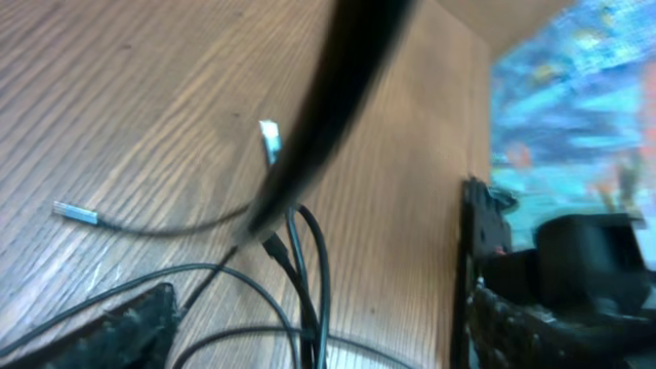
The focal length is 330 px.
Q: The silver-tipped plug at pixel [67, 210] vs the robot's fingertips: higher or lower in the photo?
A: The silver-tipped plug at pixel [67, 210] is higher in the photo.
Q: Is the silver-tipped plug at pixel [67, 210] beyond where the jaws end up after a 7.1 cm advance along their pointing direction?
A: Yes.
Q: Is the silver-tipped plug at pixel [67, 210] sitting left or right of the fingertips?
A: Relative to the gripper, the silver-tipped plug at pixel [67, 210] is on the left.
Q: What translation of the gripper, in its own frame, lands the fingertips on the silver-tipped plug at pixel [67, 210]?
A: The TCP reaches the silver-tipped plug at pixel [67, 210] after a tool-frame translation of 18.7 cm to the left, 4.8 cm down and 13.3 cm forward.
